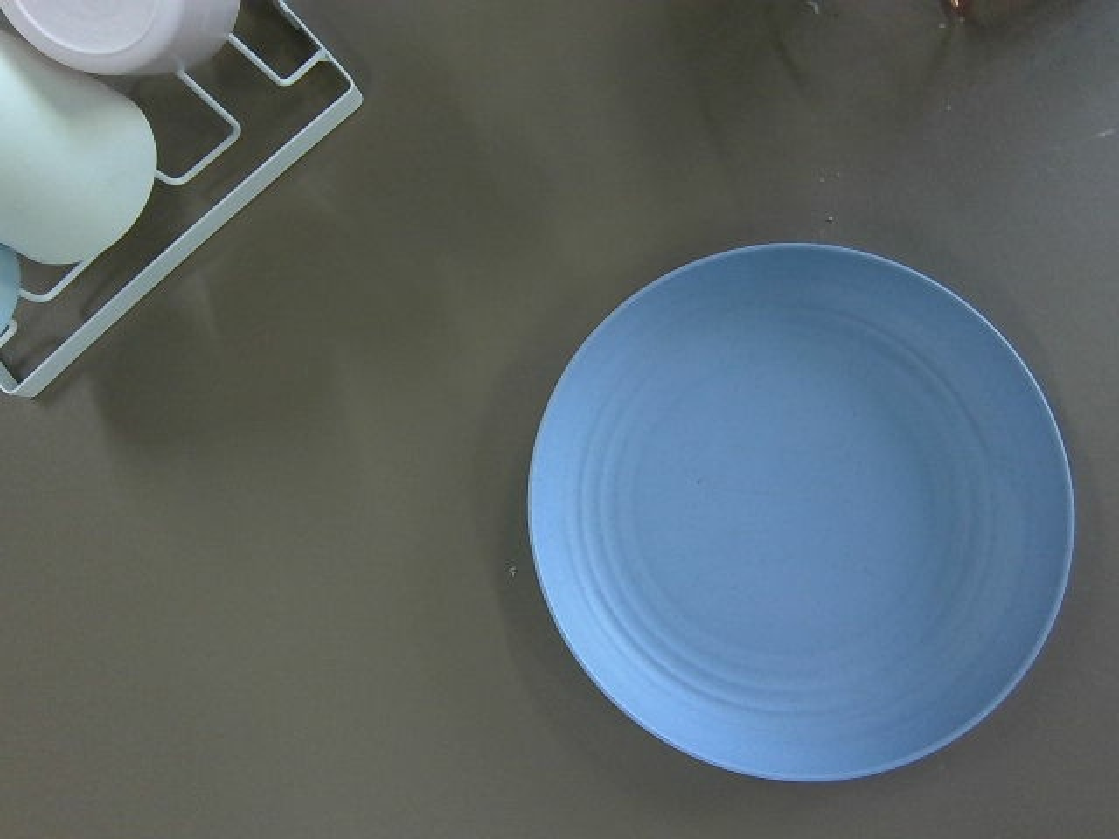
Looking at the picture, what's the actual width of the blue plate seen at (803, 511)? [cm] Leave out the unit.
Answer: 22.8
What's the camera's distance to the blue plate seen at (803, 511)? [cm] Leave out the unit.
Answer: 36.6
